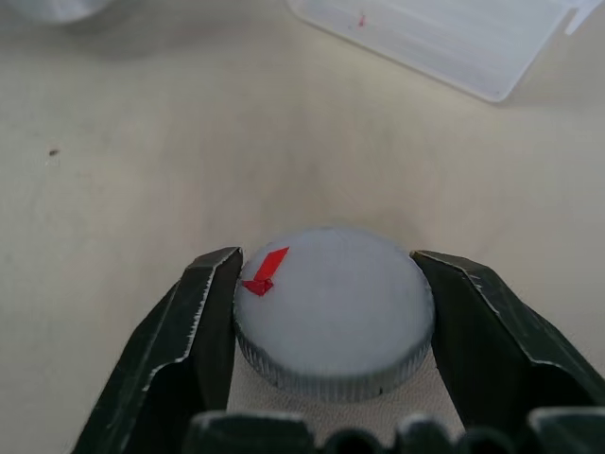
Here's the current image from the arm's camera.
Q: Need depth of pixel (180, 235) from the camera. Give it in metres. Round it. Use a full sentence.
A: In this image, the depth of pixel (180, 235) is roughly 0.12 metres.
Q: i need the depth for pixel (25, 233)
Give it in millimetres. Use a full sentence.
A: Pixel (25, 233) appears at a camera distance of 123 millimetres.
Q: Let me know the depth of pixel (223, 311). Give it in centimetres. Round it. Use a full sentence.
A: The z-distance from the camera to pixel (223, 311) is 8 centimetres.
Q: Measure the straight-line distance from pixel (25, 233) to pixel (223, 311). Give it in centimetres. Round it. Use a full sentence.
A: The distance of pixel (25, 233) from pixel (223, 311) is about 9 centimetres.
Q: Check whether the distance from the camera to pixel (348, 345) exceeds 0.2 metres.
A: no
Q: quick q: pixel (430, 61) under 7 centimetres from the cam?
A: no
